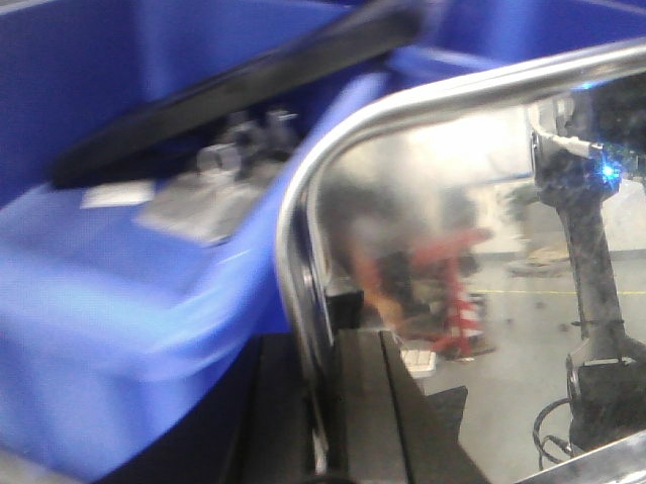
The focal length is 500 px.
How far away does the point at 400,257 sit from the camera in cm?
12.3

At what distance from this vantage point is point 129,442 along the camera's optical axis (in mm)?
248

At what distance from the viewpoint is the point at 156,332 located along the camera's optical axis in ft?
0.587

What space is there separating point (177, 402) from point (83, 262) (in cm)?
27.8

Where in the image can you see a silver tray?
(454, 181)

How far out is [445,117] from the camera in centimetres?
10.9

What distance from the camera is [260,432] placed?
77mm

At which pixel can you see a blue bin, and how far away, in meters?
(121, 301), 0.186 meters

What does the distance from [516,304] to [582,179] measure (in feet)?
0.120

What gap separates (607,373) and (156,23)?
60.0 cm

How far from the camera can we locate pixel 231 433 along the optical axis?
0.241 ft

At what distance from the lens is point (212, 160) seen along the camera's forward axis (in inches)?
20.53

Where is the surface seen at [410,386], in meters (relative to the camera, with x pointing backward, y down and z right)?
(-0.092, 0.026, 0.016)

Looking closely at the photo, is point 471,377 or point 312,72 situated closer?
point 471,377

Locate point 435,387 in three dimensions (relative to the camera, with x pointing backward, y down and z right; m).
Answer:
(-0.142, 0.040, 0.031)

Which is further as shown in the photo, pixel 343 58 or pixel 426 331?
pixel 343 58

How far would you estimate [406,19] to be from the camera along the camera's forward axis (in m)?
0.442

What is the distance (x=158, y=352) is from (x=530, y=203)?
5.15 inches

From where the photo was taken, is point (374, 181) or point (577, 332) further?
point (577, 332)
